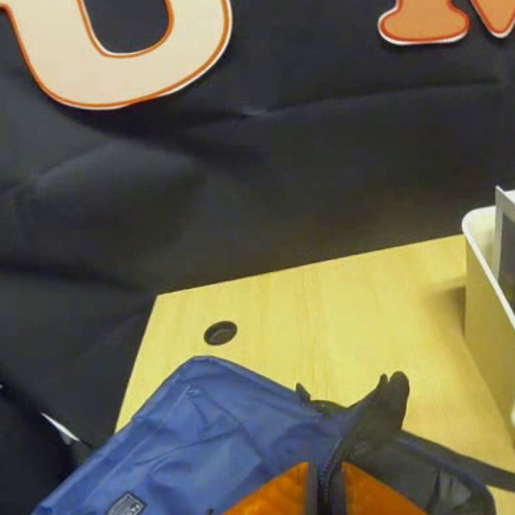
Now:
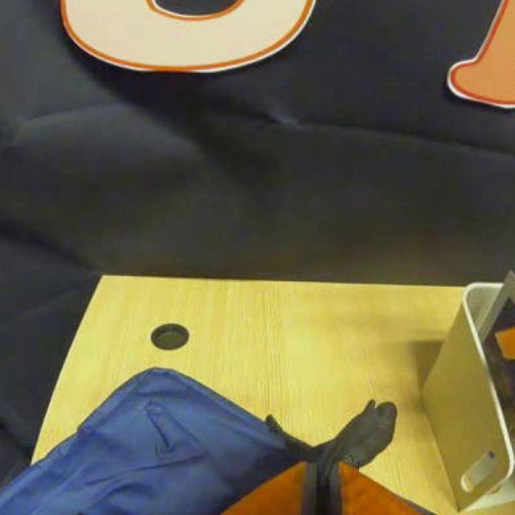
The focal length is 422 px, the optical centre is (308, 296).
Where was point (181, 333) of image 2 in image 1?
[230, 328]
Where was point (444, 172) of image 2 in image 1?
[422, 120]
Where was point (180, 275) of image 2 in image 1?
[222, 279]
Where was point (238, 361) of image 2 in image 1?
[284, 343]
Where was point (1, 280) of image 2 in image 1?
[65, 316]
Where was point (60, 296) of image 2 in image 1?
[123, 322]
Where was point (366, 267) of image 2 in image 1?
[391, 231]
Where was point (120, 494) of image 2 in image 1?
[164, 471]
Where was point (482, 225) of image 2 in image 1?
[486, 163]
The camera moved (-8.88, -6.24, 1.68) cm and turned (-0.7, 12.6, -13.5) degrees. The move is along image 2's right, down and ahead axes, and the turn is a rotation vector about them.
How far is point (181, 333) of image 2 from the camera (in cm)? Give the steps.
In image 1: (230, 328)
Lens distortion: too large to triangulate
Estimated depth ~ 62.6 cm
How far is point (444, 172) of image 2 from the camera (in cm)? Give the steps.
In image 1: (422, 120)
Lens distortion: too large to triangulate
Estimated depth ~ 56.2 cm
